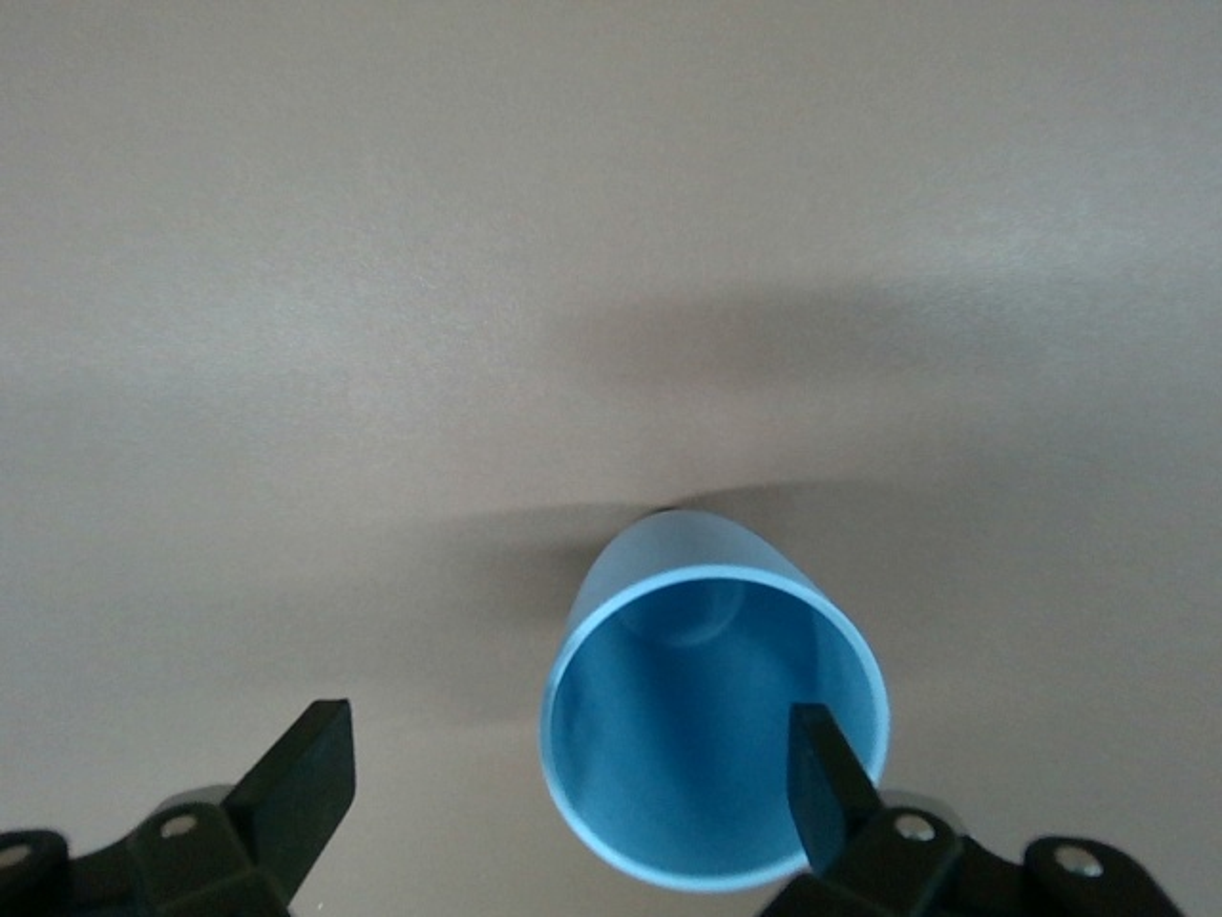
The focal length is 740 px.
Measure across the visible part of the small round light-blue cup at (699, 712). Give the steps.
True span ~ 7.3 cm
Opposite edges: (590, 845), (809, 580)
Apparent span = sqrt((809 - 590)**2 + (845 - 580)**2) = 344 px
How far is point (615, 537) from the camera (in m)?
0.257
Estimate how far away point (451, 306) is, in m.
0.243
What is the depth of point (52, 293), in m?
0.241
